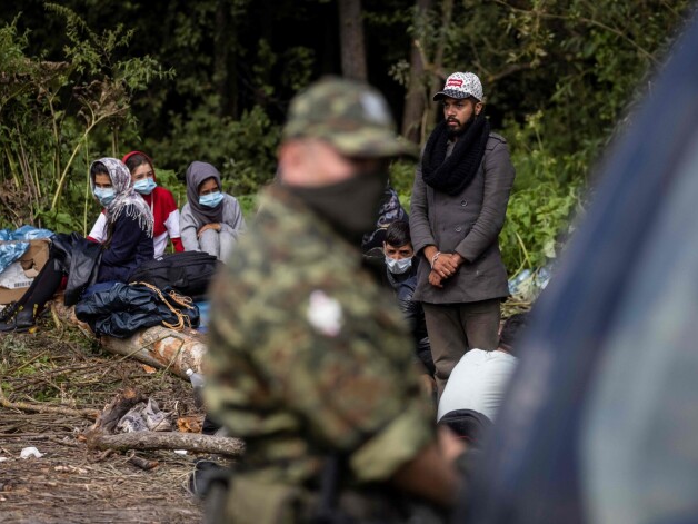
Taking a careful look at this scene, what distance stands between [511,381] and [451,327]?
9.11 metres

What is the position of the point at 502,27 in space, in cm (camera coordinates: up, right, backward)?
(290, 191, -2804)

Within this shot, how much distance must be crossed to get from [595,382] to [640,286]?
13cm

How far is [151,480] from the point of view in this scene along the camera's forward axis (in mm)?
11164

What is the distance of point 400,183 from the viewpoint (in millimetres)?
28094

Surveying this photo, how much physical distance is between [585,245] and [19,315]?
14.3 m

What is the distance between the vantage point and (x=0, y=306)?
1730 centimetres

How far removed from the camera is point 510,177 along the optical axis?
11.9m

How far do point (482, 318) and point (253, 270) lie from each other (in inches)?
316

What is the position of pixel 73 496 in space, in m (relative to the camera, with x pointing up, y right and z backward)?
(-1.10, -1.29, -10.61)

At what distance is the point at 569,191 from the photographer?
20820mm

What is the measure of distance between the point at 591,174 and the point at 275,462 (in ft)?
58.5

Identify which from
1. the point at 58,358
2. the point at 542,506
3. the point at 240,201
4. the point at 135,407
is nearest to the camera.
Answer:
the point at 542,506

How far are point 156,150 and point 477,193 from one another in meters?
21.0

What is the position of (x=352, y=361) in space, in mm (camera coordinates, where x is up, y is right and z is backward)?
(-167, 7, -3832)

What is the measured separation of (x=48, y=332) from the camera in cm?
1680

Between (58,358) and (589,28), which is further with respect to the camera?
(589,28)

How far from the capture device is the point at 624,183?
9.57 feet

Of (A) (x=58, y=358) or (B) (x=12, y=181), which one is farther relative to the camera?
(B) (x=12, y=181)

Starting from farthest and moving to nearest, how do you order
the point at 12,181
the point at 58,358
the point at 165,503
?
the point at 12,181, the point at 58,358, the point at 165,503

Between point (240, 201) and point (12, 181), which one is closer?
point (12, 181)

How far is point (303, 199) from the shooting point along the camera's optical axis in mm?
4131

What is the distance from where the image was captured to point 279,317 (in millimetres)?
3875
